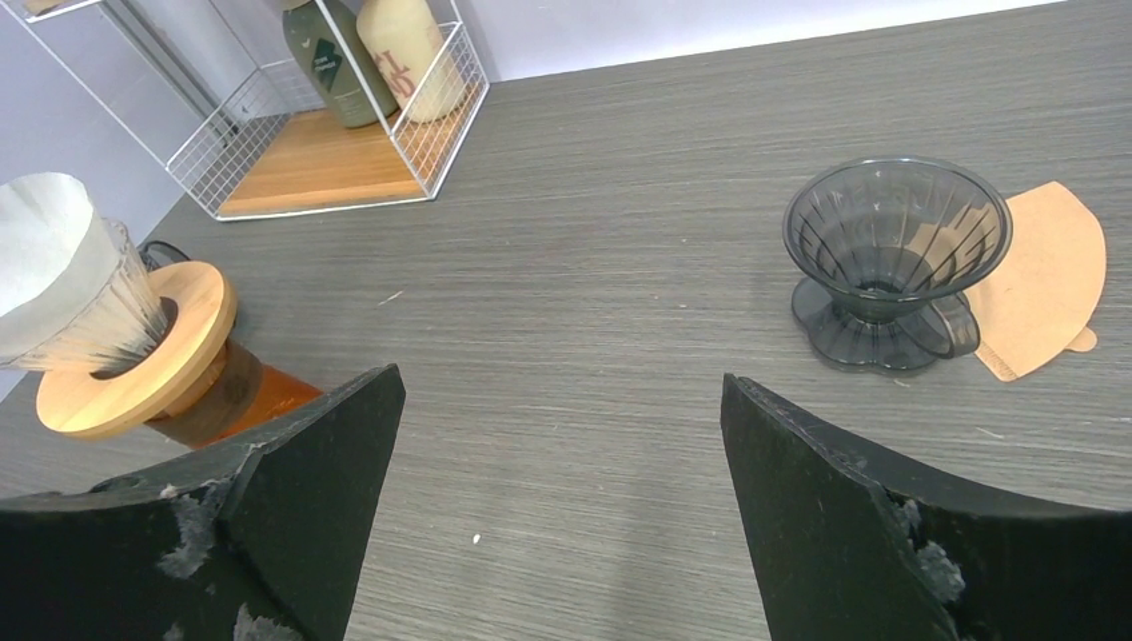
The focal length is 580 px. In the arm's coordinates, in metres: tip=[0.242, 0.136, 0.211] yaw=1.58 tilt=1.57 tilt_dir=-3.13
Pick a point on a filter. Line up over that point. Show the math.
Filter: at (54, 267)
Going straight down, the gripper lands at: (685, 592)
Gap right in the image ≈ -0.242 m
Gap up in the image ≈ 0.105 m
Image right, in the arm's axes = (cos(yaw), sin(yaw)) = (cos(1.58), sin(1.58)) = (-0.009, 1.000)
Image up, in the arm's axes = (-sin(yaw), cos(yaw)) = (-1.000, -0.009)
Move = gap right × image right + gap up × image up = -0.242 × (-0.009, 1.000) + 0.105 × (-1.000, -0.009) = (-0.103, -0.243) m
Target = tip + move = (0.242, 0.136) + (-0.103, -0.243) = (0.139, -0.107) m
Length of the move = √((-0.103)² + (-0.243)²) = 0.264 m
Lined up already (within 0.02 m)? 0.264 ≥ 0.02, so no
